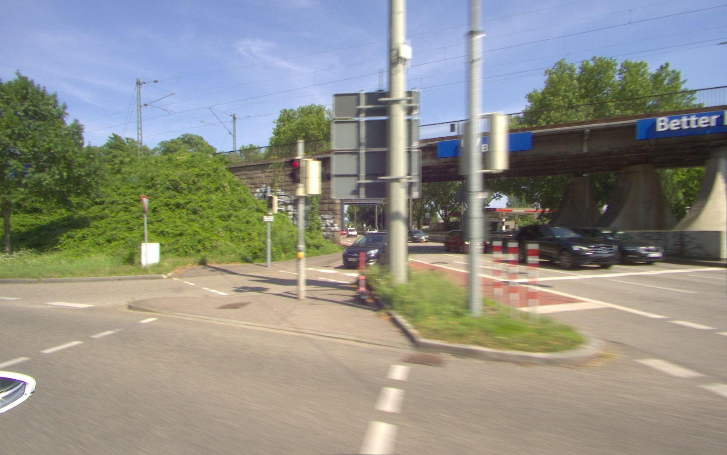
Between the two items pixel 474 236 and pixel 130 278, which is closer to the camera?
pixel 474 236

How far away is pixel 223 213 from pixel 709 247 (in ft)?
75.7

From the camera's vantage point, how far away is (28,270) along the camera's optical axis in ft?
43.6

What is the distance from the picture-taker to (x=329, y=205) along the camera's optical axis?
25.4 meters

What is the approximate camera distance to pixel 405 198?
8.82 metres

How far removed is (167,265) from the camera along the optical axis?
48.5ft

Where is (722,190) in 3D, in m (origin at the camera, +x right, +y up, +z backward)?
(16.02, 1.87, -16.61)

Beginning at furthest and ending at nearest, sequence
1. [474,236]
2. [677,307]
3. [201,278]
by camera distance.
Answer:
1. [201,278]
2. [677,307]
3. [474,236]

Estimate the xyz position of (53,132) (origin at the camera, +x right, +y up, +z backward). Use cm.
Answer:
(-1416, 446, -1695)

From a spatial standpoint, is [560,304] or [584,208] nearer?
[560,304]

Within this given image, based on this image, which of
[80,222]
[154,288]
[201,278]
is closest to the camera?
[154,288]

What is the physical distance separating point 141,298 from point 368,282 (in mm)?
5039

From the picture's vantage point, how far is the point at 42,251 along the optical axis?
19.0 meters

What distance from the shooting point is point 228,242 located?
19.4 m

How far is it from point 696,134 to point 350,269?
54.1 ft

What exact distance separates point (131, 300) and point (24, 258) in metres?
14.0

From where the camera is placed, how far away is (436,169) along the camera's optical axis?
26.7 m

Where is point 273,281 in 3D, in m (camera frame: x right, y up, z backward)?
(-2.88, -1.45, -11.79)

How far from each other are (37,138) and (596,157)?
2769cm

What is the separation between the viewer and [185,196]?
2389cm

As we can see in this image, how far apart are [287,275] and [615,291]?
1009cm

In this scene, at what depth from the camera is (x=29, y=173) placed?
17.8 m

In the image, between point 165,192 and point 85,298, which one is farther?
point 165,192
